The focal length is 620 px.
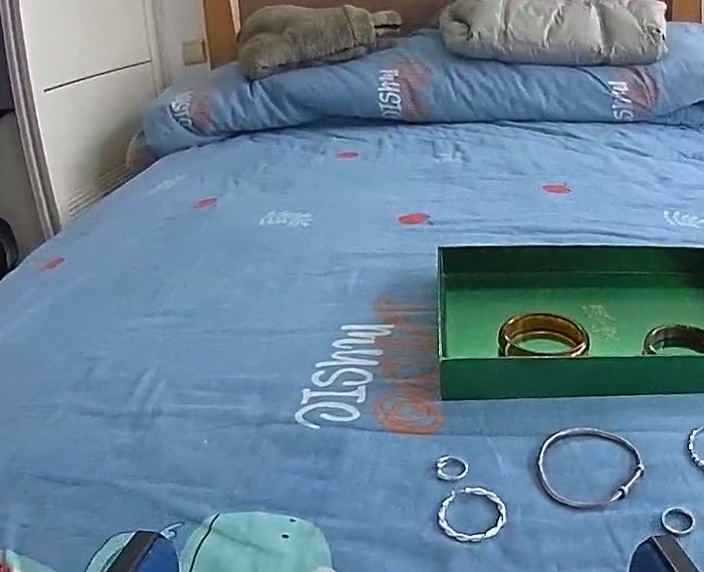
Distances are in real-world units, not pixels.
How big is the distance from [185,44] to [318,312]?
1.74m

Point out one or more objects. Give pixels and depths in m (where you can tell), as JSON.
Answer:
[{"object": "silver bangle", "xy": [589, 467]}, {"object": "green tray", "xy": [622, 377], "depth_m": 0.418}, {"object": "darker bangle", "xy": [684, 340]}, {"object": "amber bangle", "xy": [543, 335]}]

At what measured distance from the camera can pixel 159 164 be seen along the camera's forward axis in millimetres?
1414

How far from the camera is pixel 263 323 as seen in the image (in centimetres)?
59.6

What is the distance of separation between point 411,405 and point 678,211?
59.1 centimetres

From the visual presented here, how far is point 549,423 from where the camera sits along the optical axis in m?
0.41

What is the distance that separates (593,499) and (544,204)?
568 millimetres

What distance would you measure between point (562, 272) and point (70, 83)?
1.49 meters

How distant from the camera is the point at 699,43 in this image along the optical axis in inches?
54.43

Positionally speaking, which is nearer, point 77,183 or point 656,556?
point 656,556

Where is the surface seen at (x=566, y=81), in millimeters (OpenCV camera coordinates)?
(492, -492, 1343)

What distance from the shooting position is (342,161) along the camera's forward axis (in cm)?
115.7

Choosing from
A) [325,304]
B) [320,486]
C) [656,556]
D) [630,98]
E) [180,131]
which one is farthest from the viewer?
[180,131]

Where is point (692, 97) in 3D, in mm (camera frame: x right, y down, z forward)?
(811, -487, 1299)

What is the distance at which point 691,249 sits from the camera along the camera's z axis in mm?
587

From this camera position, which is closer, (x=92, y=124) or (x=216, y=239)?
(x=216, y=239)

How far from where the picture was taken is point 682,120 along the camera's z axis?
1327 mm

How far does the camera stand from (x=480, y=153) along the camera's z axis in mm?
1132
